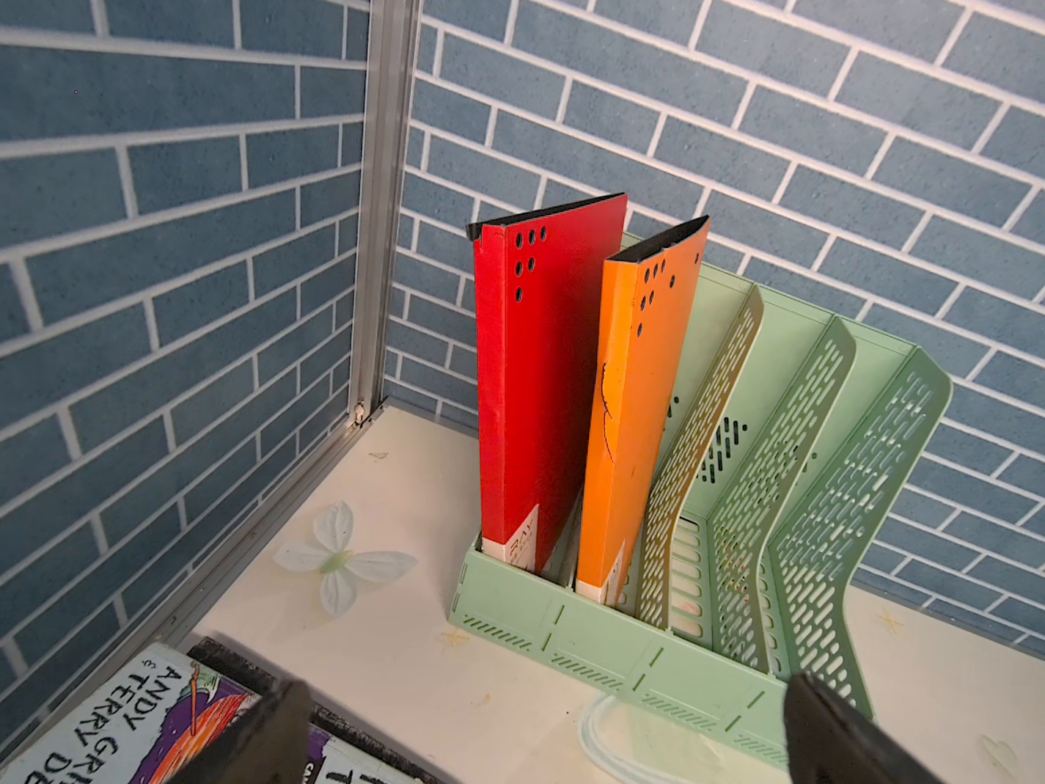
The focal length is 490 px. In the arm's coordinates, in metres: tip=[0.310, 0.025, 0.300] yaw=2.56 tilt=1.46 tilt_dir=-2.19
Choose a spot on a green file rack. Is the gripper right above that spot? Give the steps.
Green file rack: pixel (658, 660)
Spot straight below the gripper: below the picture
Offset right in the picture ≈ 0.160 m
Offset up in the picture ≈ 0.161 m
Picture right, in the arm's axes = (cos(yaw), sin(yaw)) = (cos(2.56), sin(2.56)) = (-0.836, 0.549)
Picture up, in the arm's axes = (-sin(yaw), cos(yaw)) = (-0.549, -0.836)
Move = offset right × picture right + offset up × picture up = 0.160 × (-0.836, 0.549) + 0.161 × (-0.549, -0.836) = (-0.222, -0.047) m
Target = tip + move = (0.310, 0.025) + (-0.222, -0.047) = (0.088, -0.022) m
Distance to move = √((-0.222)² + (-0.047)²) = 0.227 m
Lined up (within 0.02 m)? 0.227 ≥ 0.02, so no
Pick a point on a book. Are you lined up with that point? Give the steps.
Book: pixel (110, 736)
Spot straight below the gripper: below the picture
Offset right in the picture ≈ -0.175 m
Offset up in the picture ≈ 0.082 m
Picture right, in the arm's axes = (cos(yaw), sin(yaw)) = (cos(2.56), sin(2.56)) = (-0.836, 0.549)
Picture up, in the arm's axes = (-sin(yaw), cos(yaw)) = (-0.549, -0.836)
Move = offset right × picture right + offset up × picture up = -0.175 × (-0.836, 0.549) + 0.082 × (-0.549, -0.836) = (0.101, -0.165) m
Target = tip + move = (0.310, 0.025) + (0.101, -0.165) = (0.411, -0.140) m
Distance to move = √(0.101² + (-0.165)²) = 0.193 m
Lined up (within 0.02 m)? 0.193 ≥ 0.02, so no
